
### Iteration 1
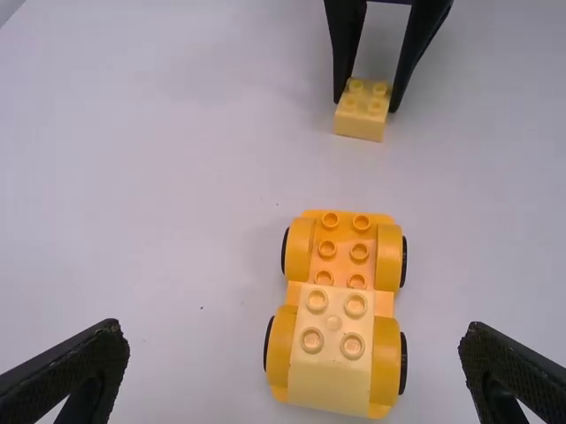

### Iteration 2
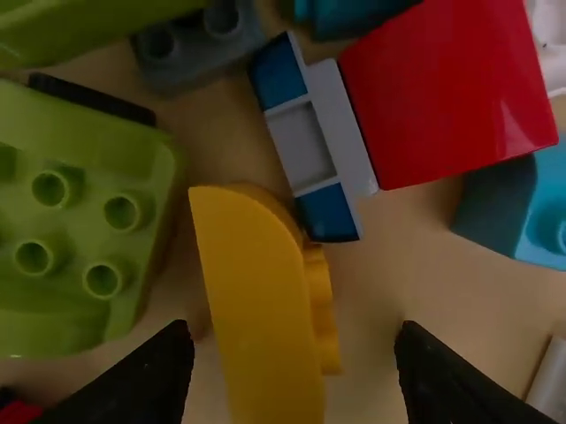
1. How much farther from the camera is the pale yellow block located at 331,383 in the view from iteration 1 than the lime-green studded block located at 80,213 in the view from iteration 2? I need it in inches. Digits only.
2.2
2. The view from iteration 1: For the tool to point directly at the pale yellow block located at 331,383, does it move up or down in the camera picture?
down
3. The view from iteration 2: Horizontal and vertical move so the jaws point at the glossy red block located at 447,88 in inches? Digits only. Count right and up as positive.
(1.1, 2.6)
